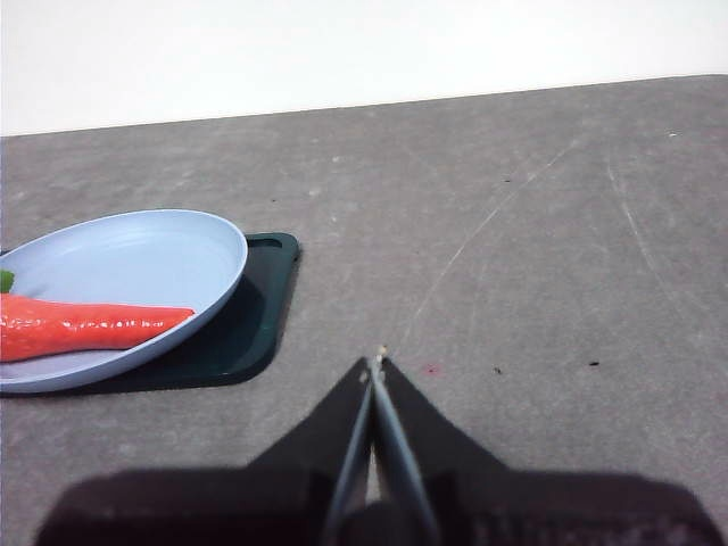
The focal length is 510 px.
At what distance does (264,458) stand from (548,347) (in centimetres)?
24.7

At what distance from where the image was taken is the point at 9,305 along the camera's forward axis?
30.3cm

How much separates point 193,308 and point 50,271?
139mm

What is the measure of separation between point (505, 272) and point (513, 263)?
0.044 feet

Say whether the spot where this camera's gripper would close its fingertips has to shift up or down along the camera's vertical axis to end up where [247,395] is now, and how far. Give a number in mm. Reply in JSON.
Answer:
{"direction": "down", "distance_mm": 40}

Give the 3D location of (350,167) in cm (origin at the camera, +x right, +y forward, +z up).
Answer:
(-2.4, 54.9, 11.1)

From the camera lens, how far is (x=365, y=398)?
4.13 inches

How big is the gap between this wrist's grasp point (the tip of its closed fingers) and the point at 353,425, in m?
0.031

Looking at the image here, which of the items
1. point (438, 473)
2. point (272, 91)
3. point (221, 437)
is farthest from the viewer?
point (272, 91)

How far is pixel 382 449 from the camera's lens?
0.355 ft

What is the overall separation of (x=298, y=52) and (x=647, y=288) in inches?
21.50

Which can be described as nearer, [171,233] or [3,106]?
[171,233]

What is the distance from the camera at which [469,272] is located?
0.368 metres

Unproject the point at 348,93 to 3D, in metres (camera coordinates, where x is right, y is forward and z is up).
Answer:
(-0.034, 0.721, 0.249)

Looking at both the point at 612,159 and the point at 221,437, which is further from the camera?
the point at 612,159

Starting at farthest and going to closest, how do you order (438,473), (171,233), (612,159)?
(612,159), (171,233), (438,473)

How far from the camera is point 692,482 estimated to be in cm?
22.3

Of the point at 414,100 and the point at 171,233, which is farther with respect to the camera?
the point at 414,100

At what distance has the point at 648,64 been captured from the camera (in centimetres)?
69.3

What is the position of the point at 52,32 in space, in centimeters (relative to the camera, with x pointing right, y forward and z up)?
(-42.5, 68.0, 31.8)

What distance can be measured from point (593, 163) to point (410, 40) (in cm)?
31.8

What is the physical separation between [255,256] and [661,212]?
0.325 meters

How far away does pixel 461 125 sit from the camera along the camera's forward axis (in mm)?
625

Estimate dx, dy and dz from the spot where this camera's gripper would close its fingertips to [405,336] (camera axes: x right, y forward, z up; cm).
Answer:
(1.9, 19.5, -1.1)

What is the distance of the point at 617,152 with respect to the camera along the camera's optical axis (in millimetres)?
513

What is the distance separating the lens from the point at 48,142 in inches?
28.18

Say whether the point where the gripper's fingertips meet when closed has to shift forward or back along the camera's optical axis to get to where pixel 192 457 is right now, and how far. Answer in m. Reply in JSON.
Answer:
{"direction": "forward", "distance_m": 0.135}
